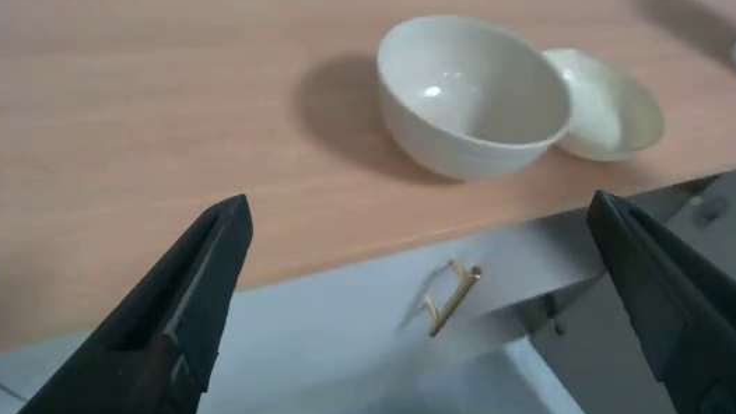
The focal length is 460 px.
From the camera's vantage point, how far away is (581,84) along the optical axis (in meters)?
0.445

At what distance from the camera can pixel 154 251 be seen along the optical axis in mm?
243

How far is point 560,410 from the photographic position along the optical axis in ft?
3.403

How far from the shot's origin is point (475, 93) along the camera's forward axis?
0.379 m

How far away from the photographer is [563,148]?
1.237 feet

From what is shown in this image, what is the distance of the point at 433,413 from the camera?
0.965 meters
